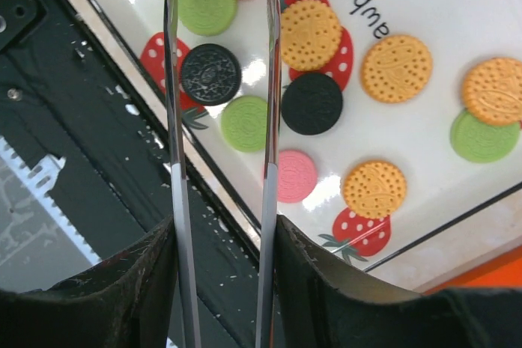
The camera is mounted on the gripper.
If the image is revealed gradually from the bottom up, which of the orange cookie located at (x=501, y=86) or the green cookie located at (x=484, y=142) appears last?

The orange cookie

To grab the orange cookie located at (x=501, y=86), should the operator jog the gripper to the right or left, as seen in the camera image?

Right

